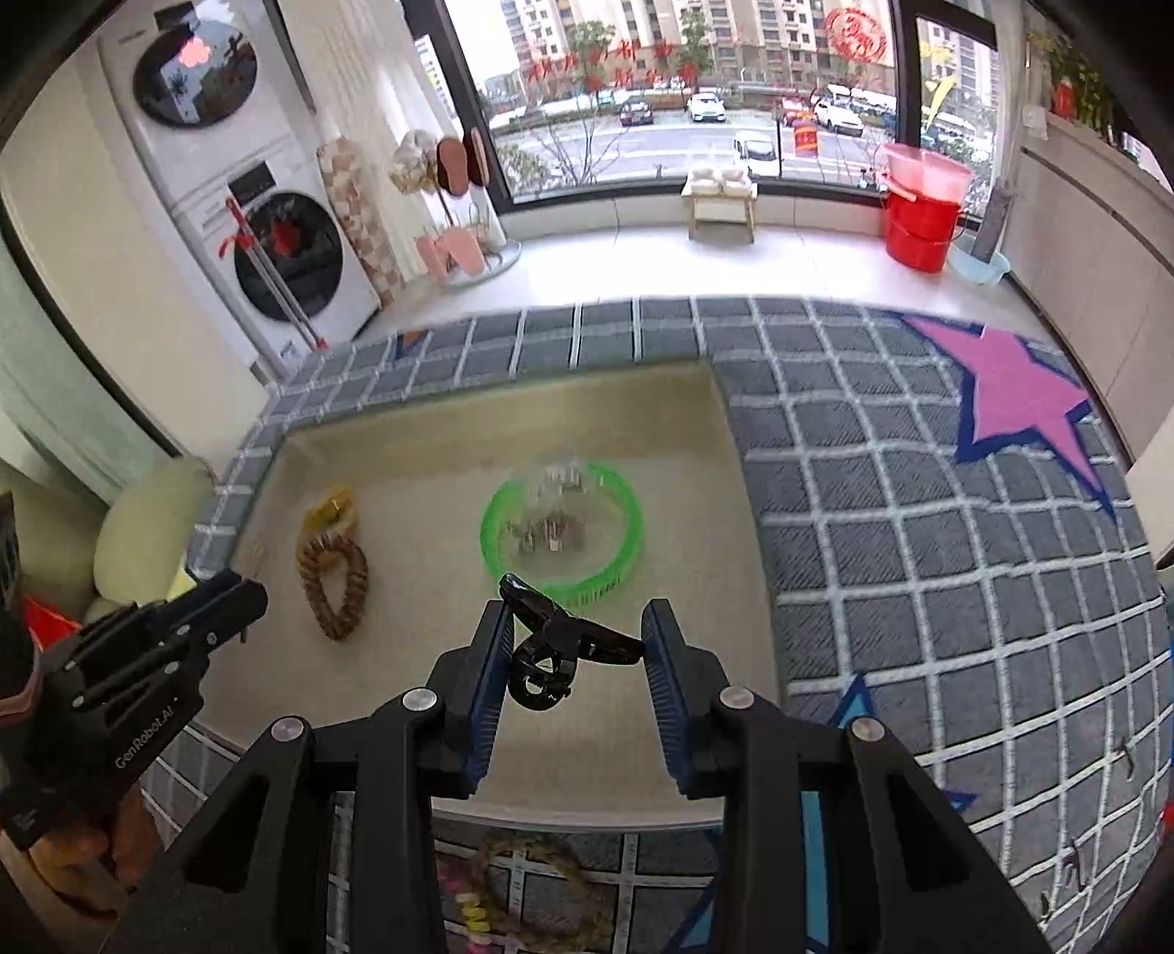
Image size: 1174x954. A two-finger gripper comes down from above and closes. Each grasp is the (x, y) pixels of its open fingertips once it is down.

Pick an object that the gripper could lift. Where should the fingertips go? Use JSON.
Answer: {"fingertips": [[305, 614], [387, 555]]}

